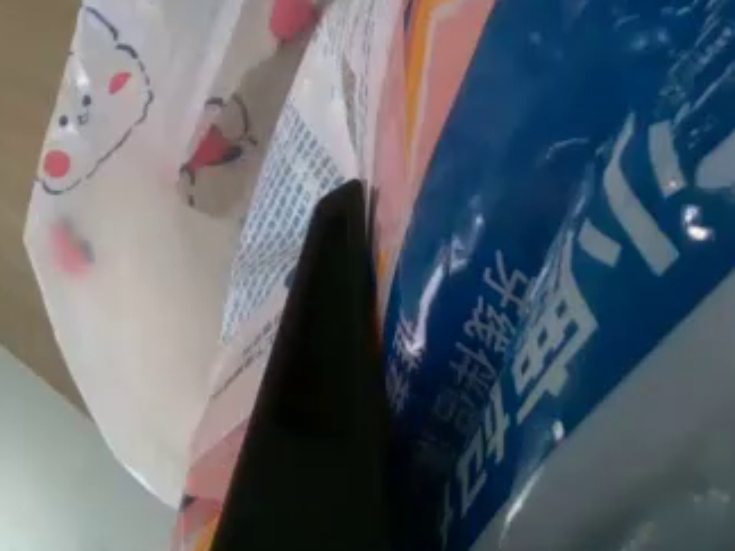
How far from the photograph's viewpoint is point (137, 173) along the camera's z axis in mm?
345

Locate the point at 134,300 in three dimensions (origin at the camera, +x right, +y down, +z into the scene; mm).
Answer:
(-113, 12, 356)

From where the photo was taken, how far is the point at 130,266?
356 millimetres

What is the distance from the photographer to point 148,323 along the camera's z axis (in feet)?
1.17

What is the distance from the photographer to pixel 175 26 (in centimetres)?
30.9

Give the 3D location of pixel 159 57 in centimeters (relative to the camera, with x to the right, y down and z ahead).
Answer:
(-9.0, -9.5, 31.6)

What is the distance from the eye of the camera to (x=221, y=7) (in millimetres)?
315

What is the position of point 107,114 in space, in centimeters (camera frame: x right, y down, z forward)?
(-11.5, -7.2, 32.2)

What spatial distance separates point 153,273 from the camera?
1.193ft

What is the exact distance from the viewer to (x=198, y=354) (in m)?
0.36

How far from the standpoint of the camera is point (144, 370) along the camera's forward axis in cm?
35.1

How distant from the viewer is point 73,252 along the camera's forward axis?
0.34m
